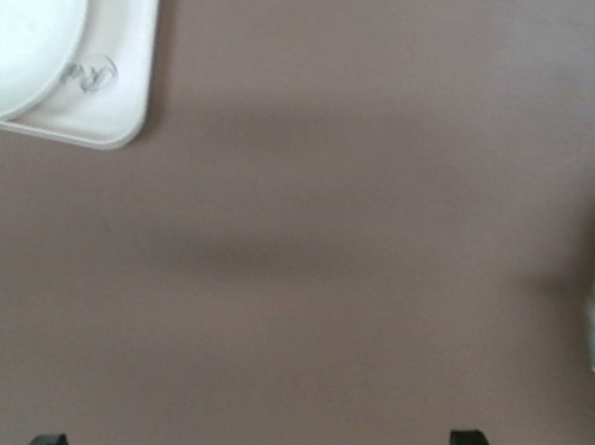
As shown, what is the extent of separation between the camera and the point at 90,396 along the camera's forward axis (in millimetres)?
531

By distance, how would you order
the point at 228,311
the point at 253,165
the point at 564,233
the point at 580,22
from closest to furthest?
1. the point at 580,22
2. the point at 564,233
3. the point at 253,165
4. the point at 228,311

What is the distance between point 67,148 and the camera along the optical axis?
485mm

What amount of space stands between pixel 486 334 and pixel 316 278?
126 millimetres

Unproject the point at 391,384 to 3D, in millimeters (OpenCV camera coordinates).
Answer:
(69, 119, 475)

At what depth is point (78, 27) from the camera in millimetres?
453

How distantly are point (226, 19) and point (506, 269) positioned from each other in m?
0.257

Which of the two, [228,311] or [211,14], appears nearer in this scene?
[211,14]

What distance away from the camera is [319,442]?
498 millimetres

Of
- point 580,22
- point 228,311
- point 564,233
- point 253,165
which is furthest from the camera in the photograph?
point 228,311

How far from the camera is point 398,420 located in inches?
18.93

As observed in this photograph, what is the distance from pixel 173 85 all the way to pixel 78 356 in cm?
23.5

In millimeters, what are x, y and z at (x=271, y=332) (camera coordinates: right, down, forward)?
(-19, 83, 486)

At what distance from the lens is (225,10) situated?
0.437 meters

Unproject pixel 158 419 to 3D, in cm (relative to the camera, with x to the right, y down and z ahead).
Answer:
(-11.2, 15.9, 52.3)

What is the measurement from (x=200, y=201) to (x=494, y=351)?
23.6 centimetres

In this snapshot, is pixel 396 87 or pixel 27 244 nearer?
pixel 396 87

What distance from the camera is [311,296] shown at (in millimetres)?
472

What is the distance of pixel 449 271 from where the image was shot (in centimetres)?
44.7

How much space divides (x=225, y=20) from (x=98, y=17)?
0.305 feet

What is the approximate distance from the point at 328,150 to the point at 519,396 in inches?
8.71

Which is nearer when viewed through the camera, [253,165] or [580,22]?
[580,22]

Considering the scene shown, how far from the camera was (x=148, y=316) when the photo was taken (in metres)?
0.504
